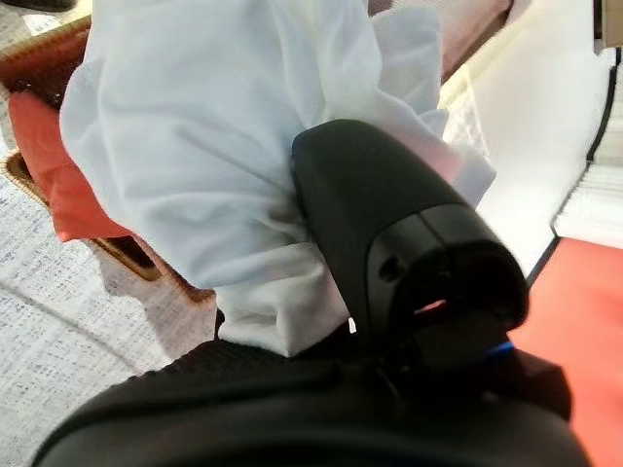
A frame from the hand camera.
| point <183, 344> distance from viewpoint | 74 cm |
